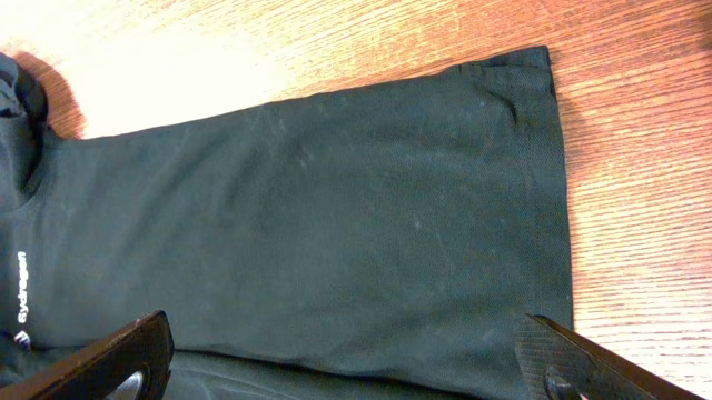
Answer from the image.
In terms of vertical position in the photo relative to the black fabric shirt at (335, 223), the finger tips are further down.
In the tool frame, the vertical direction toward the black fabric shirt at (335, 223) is down.
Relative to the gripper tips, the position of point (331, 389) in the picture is lower.
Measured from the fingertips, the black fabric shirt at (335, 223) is 12.8 cm away.
